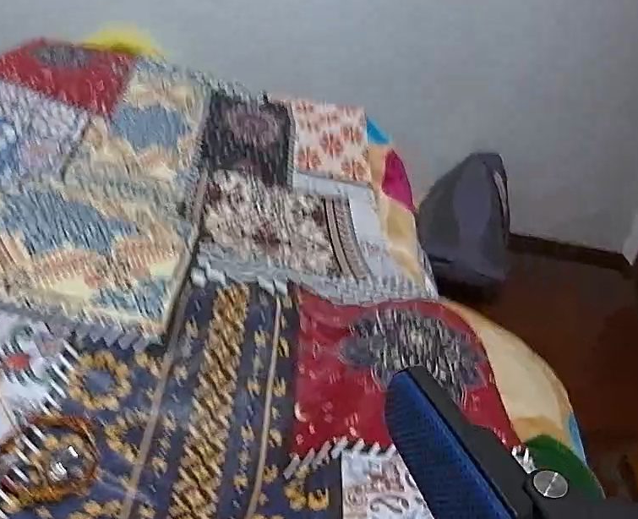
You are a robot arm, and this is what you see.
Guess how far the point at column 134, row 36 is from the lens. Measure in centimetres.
I'd estimate 139.5 centimetres.

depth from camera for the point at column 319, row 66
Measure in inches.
Approximately 59.7 inches.

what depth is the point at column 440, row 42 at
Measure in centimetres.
Around 150.9 centimetres.

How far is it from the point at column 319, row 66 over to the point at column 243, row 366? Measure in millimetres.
Close to 1338 millimetres.

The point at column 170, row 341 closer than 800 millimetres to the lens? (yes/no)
Yes.

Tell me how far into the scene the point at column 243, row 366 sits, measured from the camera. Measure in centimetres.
35.0 centimetres from the camera.

